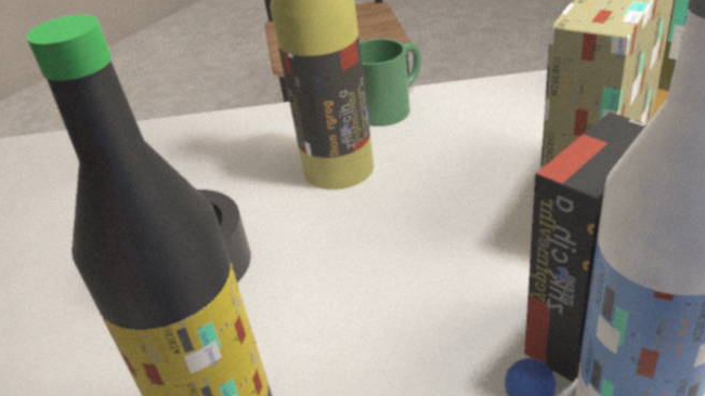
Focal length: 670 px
Operator: I'd like the distance from the camera to the ball at pixel <530, 384>. Write numbers in words.
Robot: four hundred thirty-eight millimetres
Operator: I'd like the distance from the camera to the bottle at pixel <157, 266>. Write numbers in words.
Robot: three hundred thirty-four millimetres
Operator: I'd like the distance from the camera to the spot at pixel <337, 24>. Write numbers in words.
Robot: five hundred eighty-seven millimetres
Operator: I'd like the distance from the camera to the spot at pixel <211, 279>. Write numbers in words.
Robot: three hundred sixty-one millimetres
Operator: I'd like the distance from the camera to the spot at pixel <593, 187>. Write numbers in words.
Robot: three hundred seventy-seven millimetres
Operator: I'd like the distance from the camera to the spot at pixel <547, 289>. Write numbers in words.
Robot: four hundred thirty-nine millimetres
Operator: Depth reading at the spot at pixel <251, 384>? Write numbers in words.
Robot: four hundred twenty millimetres
